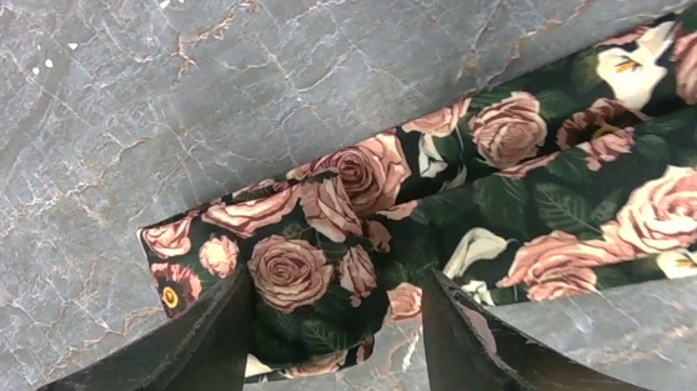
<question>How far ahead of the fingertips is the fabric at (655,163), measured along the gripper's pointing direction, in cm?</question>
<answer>0.9 cm</answer>
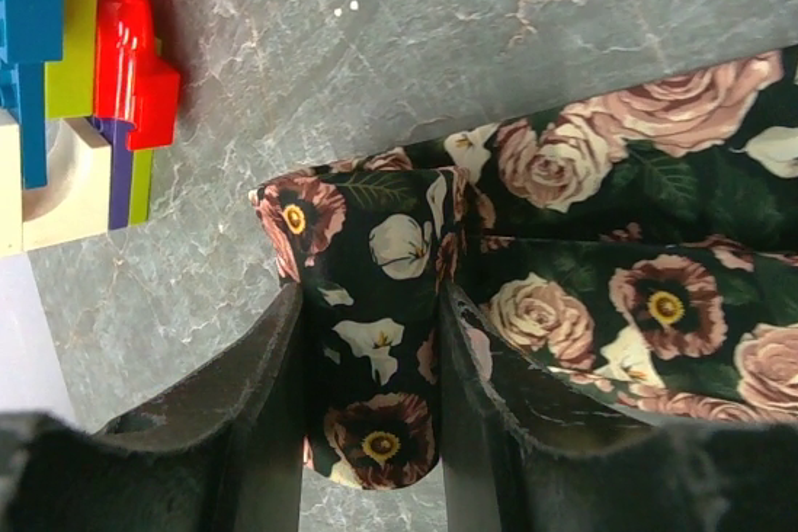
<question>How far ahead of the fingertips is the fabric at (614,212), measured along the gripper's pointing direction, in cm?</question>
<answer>0.9 cm</answer>
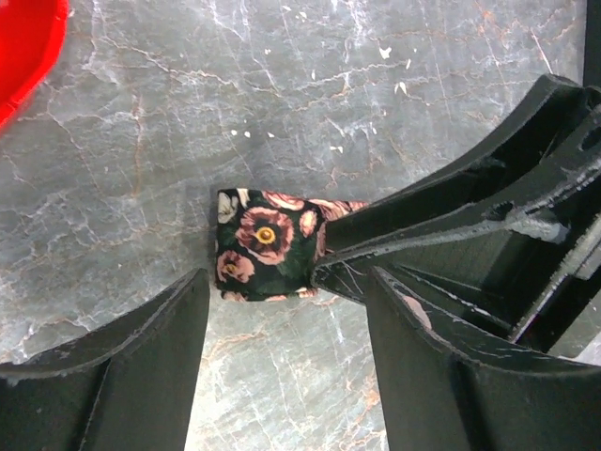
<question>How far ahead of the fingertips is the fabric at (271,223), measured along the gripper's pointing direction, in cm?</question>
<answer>2.1 cm</answer>
